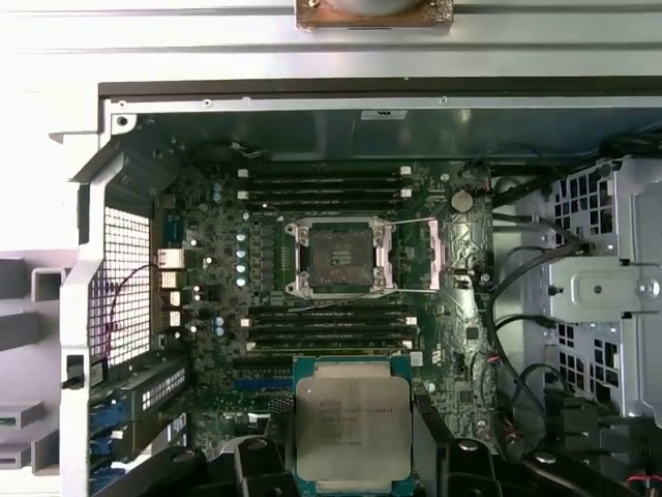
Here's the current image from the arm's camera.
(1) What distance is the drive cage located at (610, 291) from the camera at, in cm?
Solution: around 30.1 centimeters
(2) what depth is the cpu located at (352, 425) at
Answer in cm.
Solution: around 15.1 centimeters
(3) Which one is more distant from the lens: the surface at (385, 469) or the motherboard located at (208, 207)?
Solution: the motherboard located at (208, 207)
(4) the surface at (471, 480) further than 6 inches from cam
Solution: no
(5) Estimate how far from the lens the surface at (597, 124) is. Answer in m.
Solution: around 0.281 meters
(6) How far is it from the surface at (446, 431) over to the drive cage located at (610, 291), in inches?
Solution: around 9.8 inches
